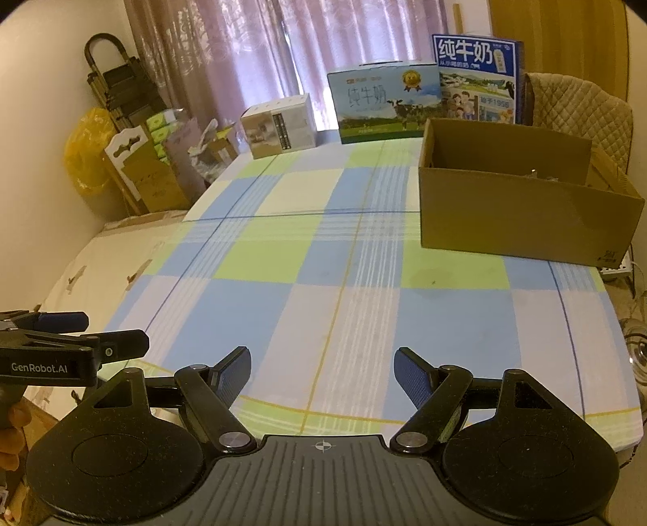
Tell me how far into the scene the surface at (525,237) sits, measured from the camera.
About 13 inches from the camera.
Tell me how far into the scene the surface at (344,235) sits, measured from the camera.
About 18 inches from the camera.
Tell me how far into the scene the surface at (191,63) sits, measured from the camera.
About 55 inches from the camera.
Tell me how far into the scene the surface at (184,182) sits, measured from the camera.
About 48 inches from the camera.
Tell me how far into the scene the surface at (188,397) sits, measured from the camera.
About 3 inches from the camera.
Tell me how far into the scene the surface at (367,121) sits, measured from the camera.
About 27 inches from the camera.
